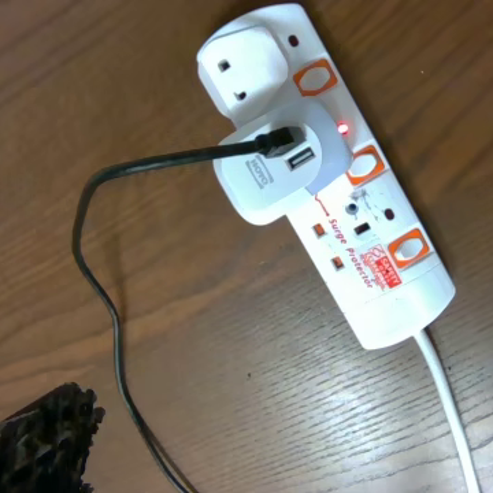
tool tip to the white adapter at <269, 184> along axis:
15 cm
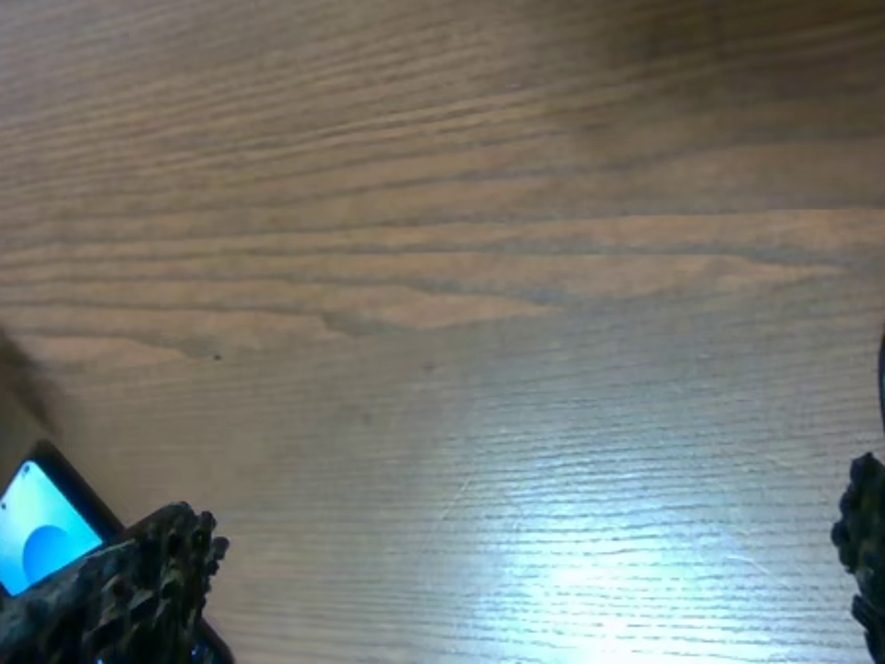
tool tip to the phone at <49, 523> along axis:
17 cm
